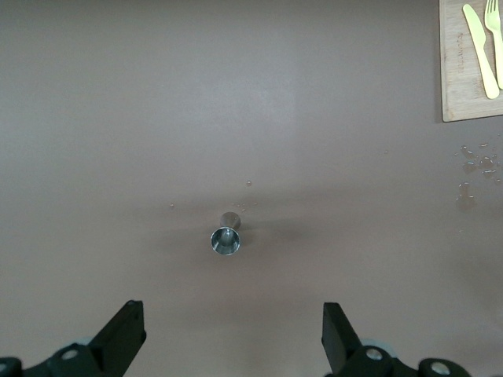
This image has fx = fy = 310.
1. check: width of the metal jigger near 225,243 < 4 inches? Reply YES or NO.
YES
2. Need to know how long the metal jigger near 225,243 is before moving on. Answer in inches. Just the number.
3.1
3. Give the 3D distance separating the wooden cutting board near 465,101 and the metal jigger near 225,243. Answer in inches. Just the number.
20.3
